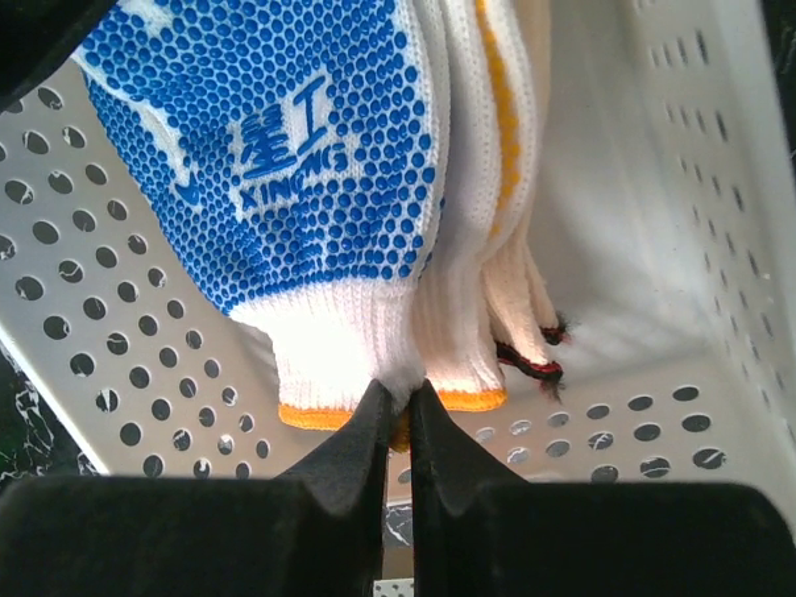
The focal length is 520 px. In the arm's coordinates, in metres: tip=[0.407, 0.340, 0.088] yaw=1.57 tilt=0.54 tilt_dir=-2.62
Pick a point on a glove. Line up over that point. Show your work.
Glove: at (278, 137)
Spot straight below the gripper: (419, 366)
Offset right in the picture ~ -0.039 m
Offset up in the picture ~ 0.068 m
Picture right, in the arm's axes = (cos(yaw), sin(yaw)) = (cos(1.57), sin(1.57)) = (0.001, 1.000)
Picture up, in the arm's axes = (-sin(yaw), cos(yaw)) = (-1.000, 0.001)
Move = offset right * picture right + offset up * picture up = -0.039 * (0.001, 1.000) + 0.068 * (-1.000, 0.001) = (-0.068, -0.039) m
New position = tip + move = (0.407, 0.340) + (-0.068, -0.039) = (0.339, 0.301) m
Distance to move = sqrt((-0.068)**2 + (-0.039)**2) = 0.078 m
Lined up already (within 0.02 m)? 0.078 >= 0.02, so no
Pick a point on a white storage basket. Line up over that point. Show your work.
White storage basket: at (668, 240)
Spot straight below the gripper: (419, 366)
Offset right in the picture ~ 0.073 m
Offset up in the picture ~ 0.035 m
Picture right, in the arm's axes = (cos(yaw), sin(yaw)) = (cos(1.57), sin(1.57)) = (0.001, 1.000)
Picture up, in the arm's axes = (-sin(yaw), cos(yaw)) = (-1.000, 0.001)
Move = offset right * picture right + offset up * picture up = 0.073 * (0.001, 1.000) + 0.035 * (-1.000, 0.001) = (-0.035, 0.073) m
New position = tip + move = (0.407, 0.340) + (-0.035, 0.073) = (0.372, 0.413) m
Distance to move = sqrt((-0.035)**2 + 0.073**2) = 0.081 m
Lined up already (within 0.02 m)? 0.081 >= 0.02, so no
